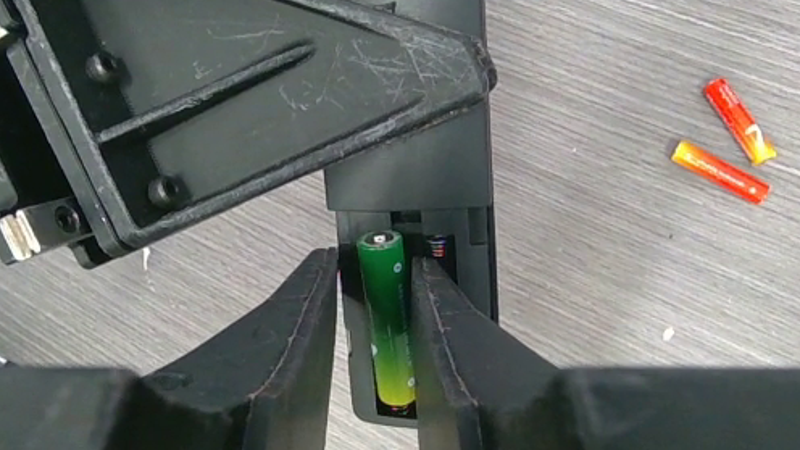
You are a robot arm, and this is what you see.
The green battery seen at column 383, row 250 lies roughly 14 millimeters from the fingertips.
